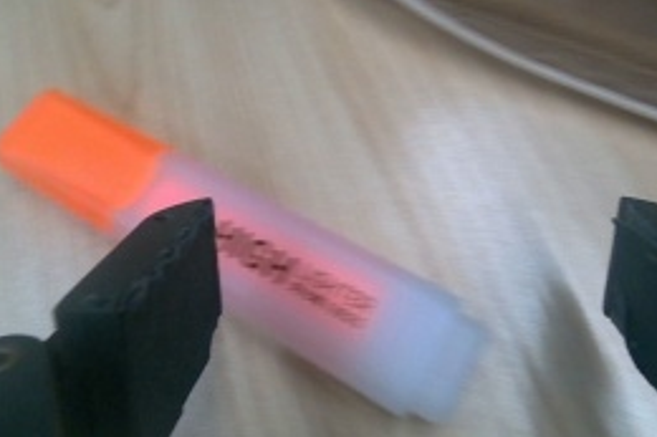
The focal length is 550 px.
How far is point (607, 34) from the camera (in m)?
0.14
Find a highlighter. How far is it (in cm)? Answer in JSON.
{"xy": [360, 317], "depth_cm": 10.8}
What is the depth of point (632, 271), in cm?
8.3
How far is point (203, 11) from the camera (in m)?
0.16
